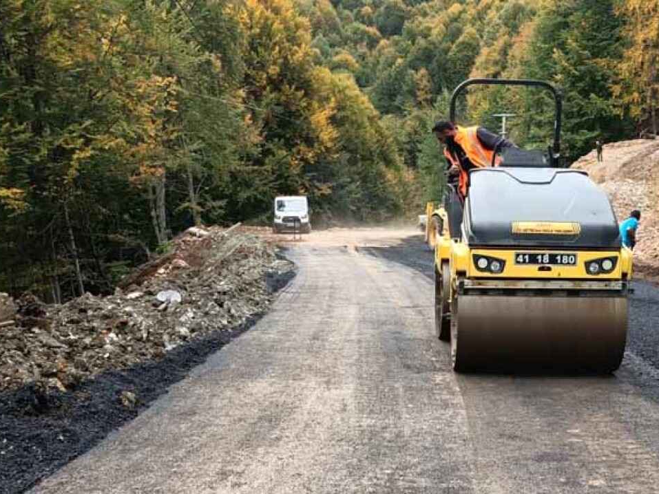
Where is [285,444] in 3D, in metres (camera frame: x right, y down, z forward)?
(-0.34, 1.54, 5.75)

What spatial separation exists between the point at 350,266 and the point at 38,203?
9880 millimetres

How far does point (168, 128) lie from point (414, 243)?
1385 centimetres

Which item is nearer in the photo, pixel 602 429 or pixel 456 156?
pixel 602 429

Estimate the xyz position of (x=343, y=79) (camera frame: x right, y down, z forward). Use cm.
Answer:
(147, -1718, 7600)

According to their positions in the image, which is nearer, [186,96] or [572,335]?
[572,335]

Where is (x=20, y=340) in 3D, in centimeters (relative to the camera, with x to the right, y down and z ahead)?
(-341, 104, 809)

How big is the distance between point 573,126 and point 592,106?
2481 millimetres

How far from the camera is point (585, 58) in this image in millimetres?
49356

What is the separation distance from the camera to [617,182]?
3451 centimetres

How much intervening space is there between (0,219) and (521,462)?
14.4 metres

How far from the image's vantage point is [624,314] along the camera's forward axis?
7.54 meters

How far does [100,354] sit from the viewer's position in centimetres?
832

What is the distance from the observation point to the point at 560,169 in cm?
875

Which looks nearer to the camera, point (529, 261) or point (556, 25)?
point (529, 261)

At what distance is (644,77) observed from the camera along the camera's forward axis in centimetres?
4497

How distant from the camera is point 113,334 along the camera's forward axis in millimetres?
9114

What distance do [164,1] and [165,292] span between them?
22833mm

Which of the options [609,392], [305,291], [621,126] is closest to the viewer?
[609,392]

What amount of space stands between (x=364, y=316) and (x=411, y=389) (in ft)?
16.8

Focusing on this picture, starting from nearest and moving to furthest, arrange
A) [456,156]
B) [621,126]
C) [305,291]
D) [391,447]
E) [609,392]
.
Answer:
[391,447]
[609,392]
[456,156]
[305,291]
[621,126]

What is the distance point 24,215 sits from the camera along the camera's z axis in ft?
55.9

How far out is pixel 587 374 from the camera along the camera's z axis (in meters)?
8.04
